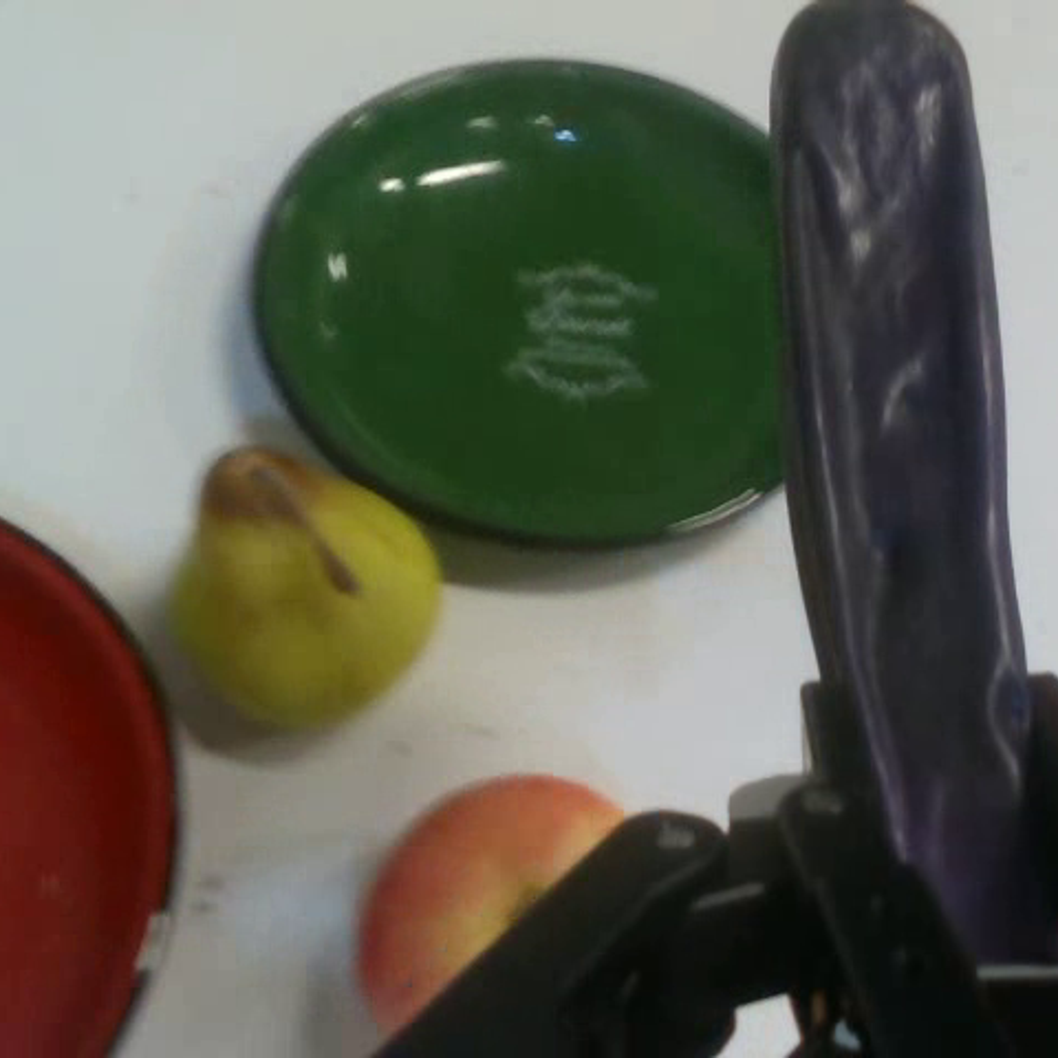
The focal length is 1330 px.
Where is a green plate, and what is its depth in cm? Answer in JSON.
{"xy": [428, 245], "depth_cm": 51.1}
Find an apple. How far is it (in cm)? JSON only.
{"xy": [466, 891], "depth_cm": 33.3}
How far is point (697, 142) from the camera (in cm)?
53.9
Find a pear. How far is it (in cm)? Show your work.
Location: (298, 589)
Opposite edges: (246, 717), (351, 482)
Span in the image = √((351 − 246)² + (717 − 482)²) = 257 px
Actual span ≈ 7.5 cm
Distance = focal length × actual span / span in the image = 1330 × 7.5 / 257 = 38.8 cm
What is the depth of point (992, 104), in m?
0.613
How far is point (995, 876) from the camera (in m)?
0.163
